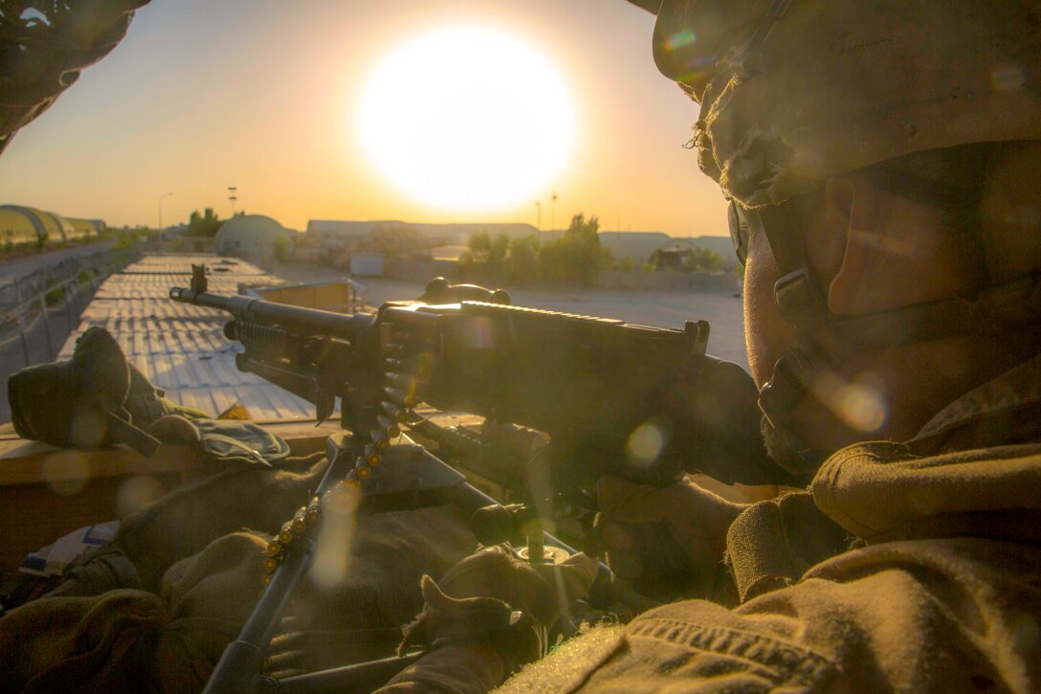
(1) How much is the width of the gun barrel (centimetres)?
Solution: 3.4 cm.
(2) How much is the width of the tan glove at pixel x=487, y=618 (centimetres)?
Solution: 9.2 cm.
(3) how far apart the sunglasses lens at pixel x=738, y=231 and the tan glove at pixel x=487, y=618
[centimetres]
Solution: 35.1 cm.
